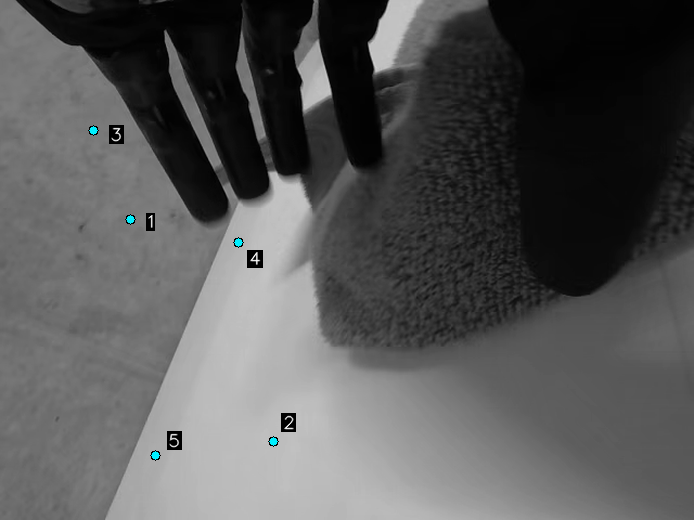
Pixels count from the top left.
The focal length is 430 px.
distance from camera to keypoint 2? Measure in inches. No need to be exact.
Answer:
9
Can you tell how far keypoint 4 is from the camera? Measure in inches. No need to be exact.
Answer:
21
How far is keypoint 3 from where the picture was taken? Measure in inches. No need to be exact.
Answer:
23
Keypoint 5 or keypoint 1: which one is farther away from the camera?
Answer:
keypoint 1
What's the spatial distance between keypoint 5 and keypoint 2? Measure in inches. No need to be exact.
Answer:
9
